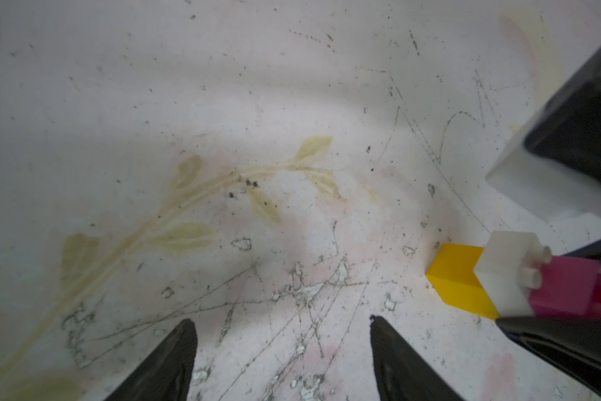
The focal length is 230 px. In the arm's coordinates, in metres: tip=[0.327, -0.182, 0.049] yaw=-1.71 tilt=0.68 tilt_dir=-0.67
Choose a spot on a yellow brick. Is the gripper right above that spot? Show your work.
Yellow brick: pixel (451, 275)
Going straight down, the gripper lands at: (260, 306)
Gap right in the picture ≈ 0.129 m
Gap up in the picture ≈ 0.010 m
Picture right, in the arm's axes = (cos(yaw), sin(yaw)) = (cos(-1.71), sin(-1.71)) = (-0.139, -0.990)
Picture up, in the arm's axes = (-sin(yaw), cos(yaw)) = (0.990, -0.139)
Move = gap right × picture right + gap up × picture up = 0.129 × (-0.139, -0.990) + 0.010 × (0.990, -0.139) = (-0.008, -0.129) m
Goal = tip + move = (0.327, -0.182) + (-0.008, -0.129) = (0.319, -0.311) m
Length of the move = √((-0.008)² + (-0.129)²) = 0.129 m
Lined up (within 0.02 m)? 0.129 ≥ 0.02, so no
